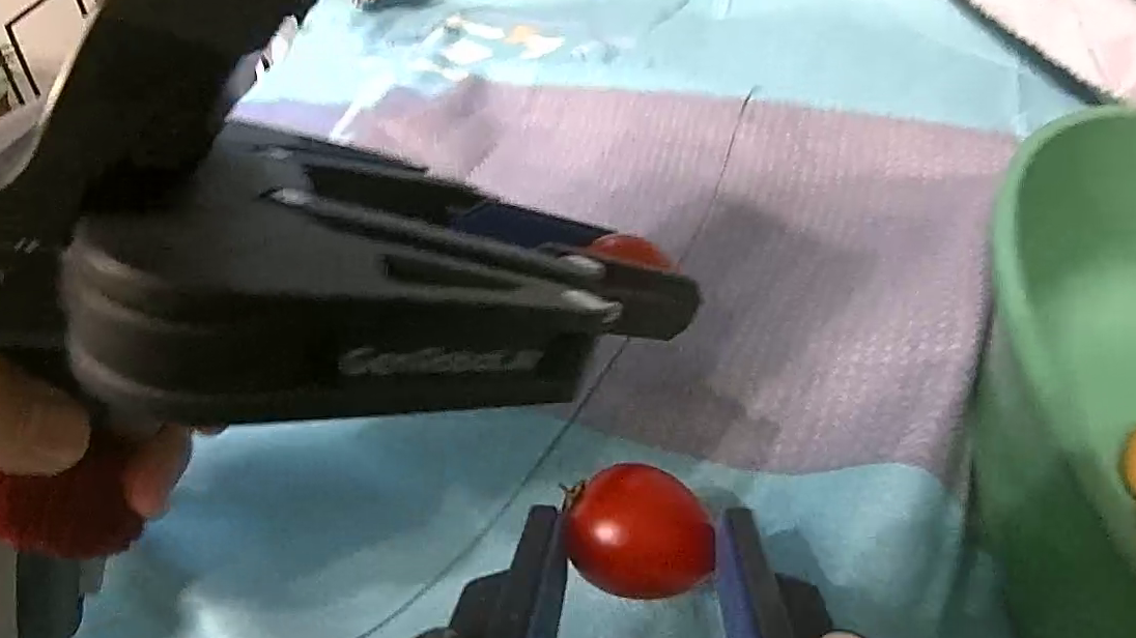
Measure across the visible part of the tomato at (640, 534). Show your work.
Physical span ≈ 2.7 cm
Opposite edges: (637, 463), (643, 599)
Span in pixels = √((643 - 637)² + (599 - 463)²) = 136 px
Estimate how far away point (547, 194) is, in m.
0.265
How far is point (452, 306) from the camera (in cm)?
8.2
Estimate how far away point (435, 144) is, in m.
0.287
